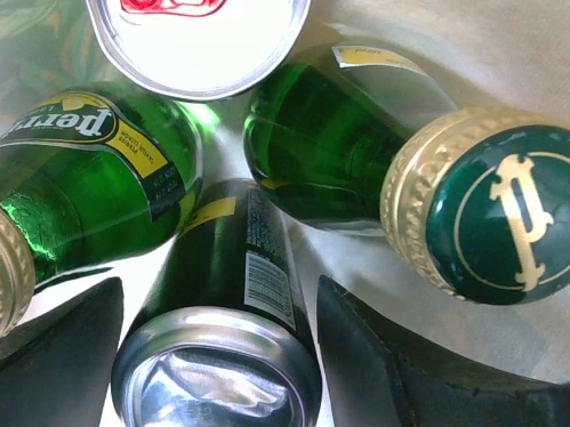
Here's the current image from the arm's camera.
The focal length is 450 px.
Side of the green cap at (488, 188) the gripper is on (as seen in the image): left
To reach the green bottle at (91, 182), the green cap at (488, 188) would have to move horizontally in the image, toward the left.
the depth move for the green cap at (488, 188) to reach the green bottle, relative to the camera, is farther
